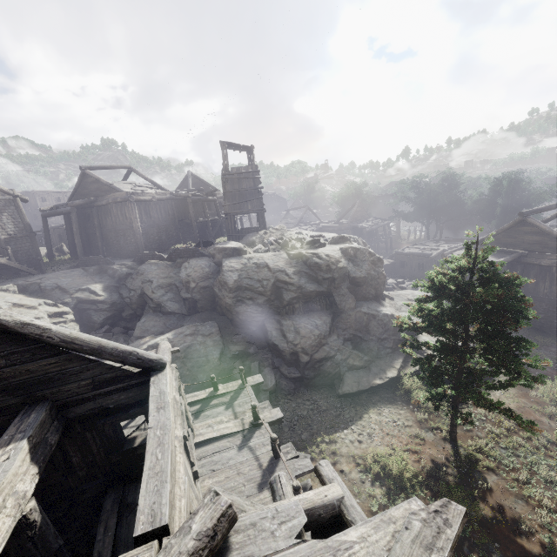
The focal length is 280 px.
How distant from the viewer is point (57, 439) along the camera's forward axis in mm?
5926

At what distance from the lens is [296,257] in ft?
58.6

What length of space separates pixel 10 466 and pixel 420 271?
3407 cm

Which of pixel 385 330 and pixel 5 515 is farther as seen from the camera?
pixel 385 330

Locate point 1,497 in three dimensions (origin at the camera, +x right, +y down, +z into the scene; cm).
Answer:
(-423, 334, 425)

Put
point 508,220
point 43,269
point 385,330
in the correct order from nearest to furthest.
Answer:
1. point 385,330
2. point 43,269
3. point 508,220

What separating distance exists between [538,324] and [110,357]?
2549cm

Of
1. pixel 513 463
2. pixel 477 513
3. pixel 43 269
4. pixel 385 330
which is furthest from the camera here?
pixel 43 269

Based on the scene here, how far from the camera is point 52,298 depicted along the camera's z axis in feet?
63.1

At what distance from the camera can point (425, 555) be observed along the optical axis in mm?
3068

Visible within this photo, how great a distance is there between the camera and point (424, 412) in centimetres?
1262

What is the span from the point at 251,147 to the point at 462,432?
2459 cm

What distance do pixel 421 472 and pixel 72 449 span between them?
1070 cm

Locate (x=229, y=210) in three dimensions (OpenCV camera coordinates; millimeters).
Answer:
(-4527, -6290, 25641)

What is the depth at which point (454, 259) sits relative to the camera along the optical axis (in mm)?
9812

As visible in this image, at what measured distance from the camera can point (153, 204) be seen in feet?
87.7

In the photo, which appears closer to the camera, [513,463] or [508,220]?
[513,463]

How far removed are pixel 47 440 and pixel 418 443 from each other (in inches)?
475

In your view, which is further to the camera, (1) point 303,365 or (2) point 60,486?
(1) point 303,365

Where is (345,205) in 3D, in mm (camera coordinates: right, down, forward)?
(13485, -14719, 56406)

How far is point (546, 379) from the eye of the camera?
13.4 m

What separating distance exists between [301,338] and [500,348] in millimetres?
8452

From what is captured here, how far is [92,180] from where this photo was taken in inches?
1007
